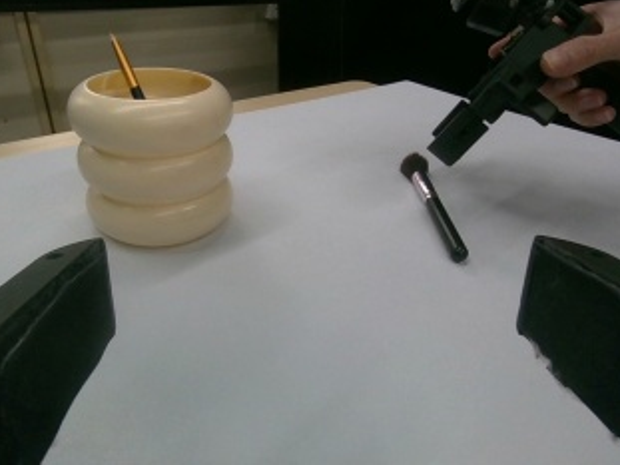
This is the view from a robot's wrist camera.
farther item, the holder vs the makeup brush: The makeup brush.
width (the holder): 97 millimeters.
